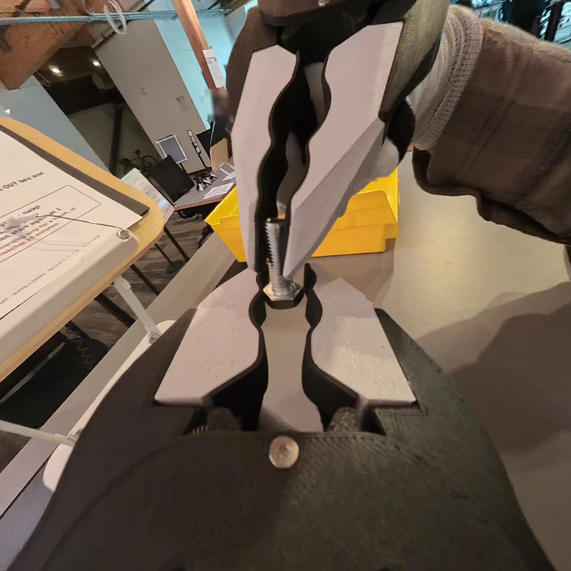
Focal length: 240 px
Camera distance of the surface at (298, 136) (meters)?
0.124 m.
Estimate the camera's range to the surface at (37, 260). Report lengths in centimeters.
21.2 cm.
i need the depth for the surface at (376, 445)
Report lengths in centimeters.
5.0 cm.
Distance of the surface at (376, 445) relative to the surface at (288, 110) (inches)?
4.9 in.
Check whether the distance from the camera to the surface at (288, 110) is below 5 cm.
Nope.
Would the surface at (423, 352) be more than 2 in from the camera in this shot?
Yep.
